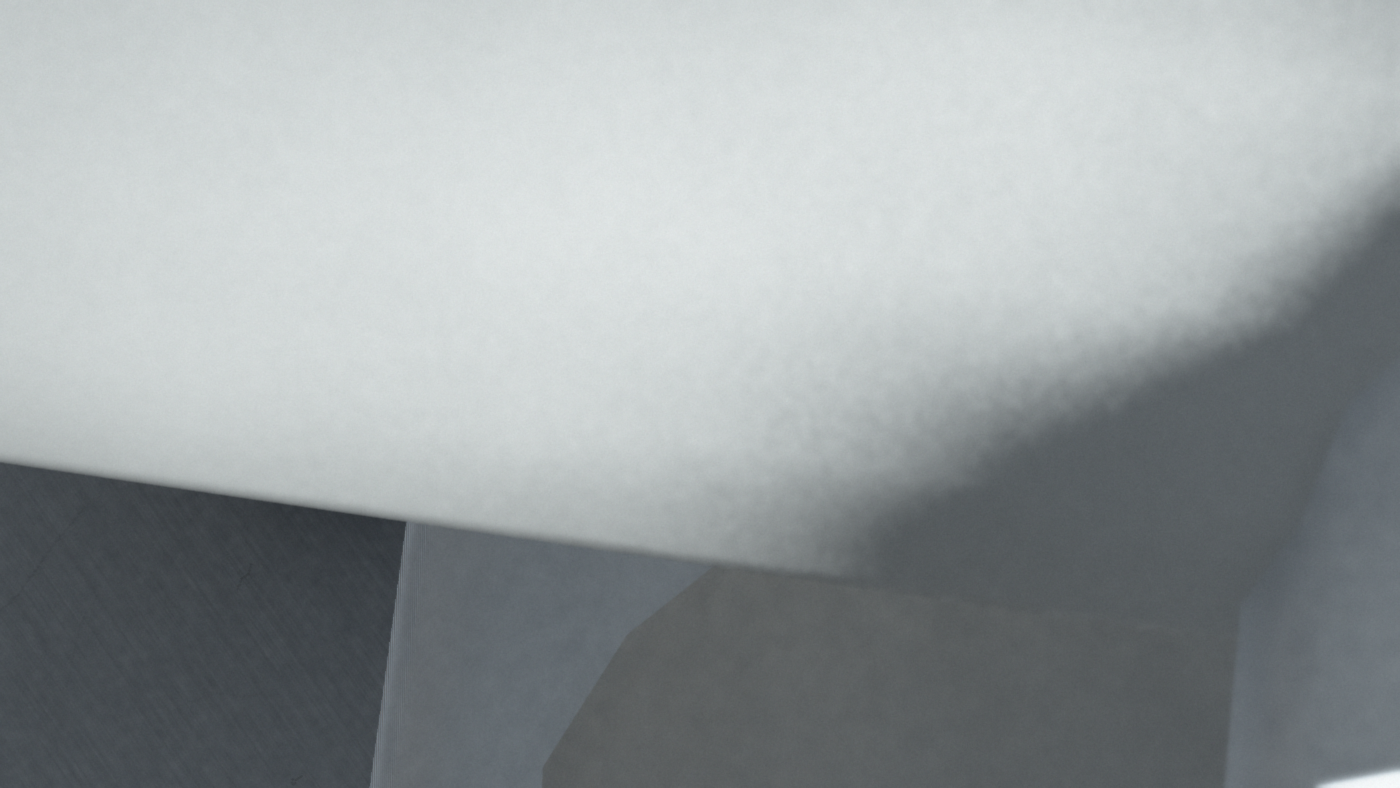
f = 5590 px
The actual distance between the spot at pixel (1002, 128) and the spot at pixel (434, 628) is close to 262 mm.
Between the spot at pixel (372, 689) and the spot at pixel (439, 600), the nearer to the camera turns out to be the spot at pixel (439, 600).
Comparing how far the spot at pixel (446, 679) and the spot at pixel (1002, 128) are from the camera, the nearer is the spot at pixel (1002, 128).
The spot at pixel (708, 165) is at a depth of 370 mm.
